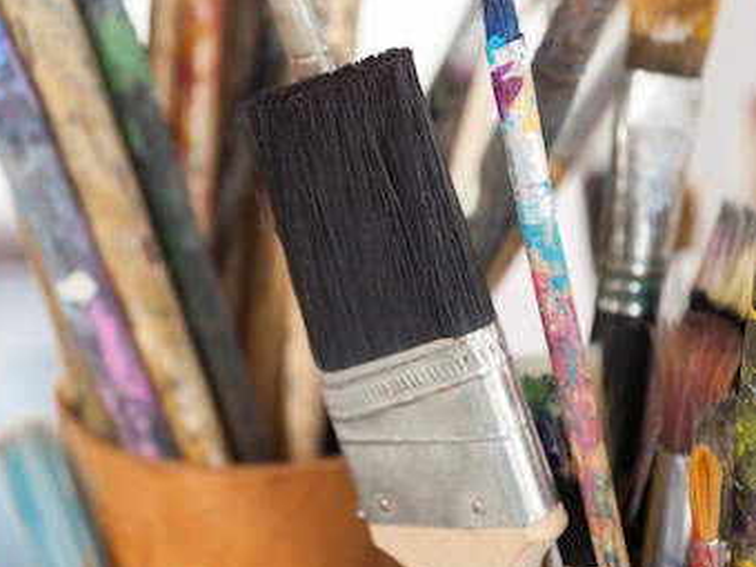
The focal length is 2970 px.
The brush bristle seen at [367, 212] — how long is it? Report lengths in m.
It comes to about 0.057 meters.
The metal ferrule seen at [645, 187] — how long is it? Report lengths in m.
It comes to about 0.056 meters.
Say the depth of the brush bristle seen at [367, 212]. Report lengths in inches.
About 23.8 inches.
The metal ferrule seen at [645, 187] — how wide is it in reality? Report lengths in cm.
Something like 1.7 centimeters.
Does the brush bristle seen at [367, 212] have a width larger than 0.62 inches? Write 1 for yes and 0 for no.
1
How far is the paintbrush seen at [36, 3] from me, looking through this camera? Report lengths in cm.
68.1 centimeters or so.
